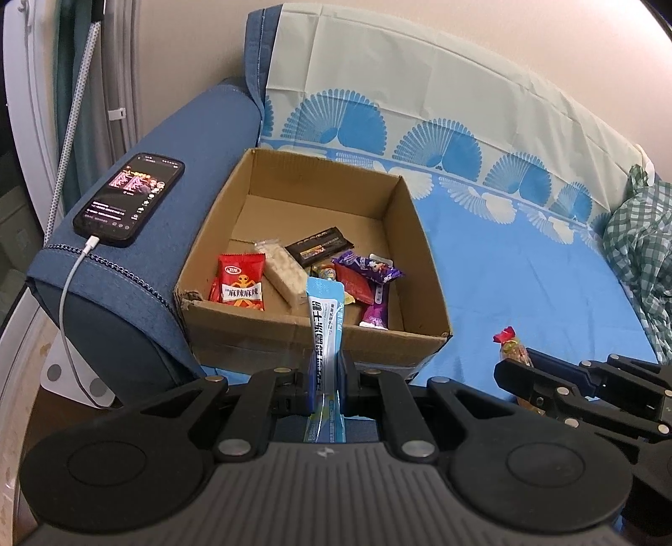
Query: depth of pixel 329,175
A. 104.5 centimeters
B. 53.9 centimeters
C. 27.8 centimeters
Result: B.
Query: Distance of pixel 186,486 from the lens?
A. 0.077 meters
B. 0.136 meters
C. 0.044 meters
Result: C.
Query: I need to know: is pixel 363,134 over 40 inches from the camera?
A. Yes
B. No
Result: B.
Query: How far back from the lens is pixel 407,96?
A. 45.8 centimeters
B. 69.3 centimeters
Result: B.
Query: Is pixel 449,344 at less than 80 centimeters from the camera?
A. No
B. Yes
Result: B.
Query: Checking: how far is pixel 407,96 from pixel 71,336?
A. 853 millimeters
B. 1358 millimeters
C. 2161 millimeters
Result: A.
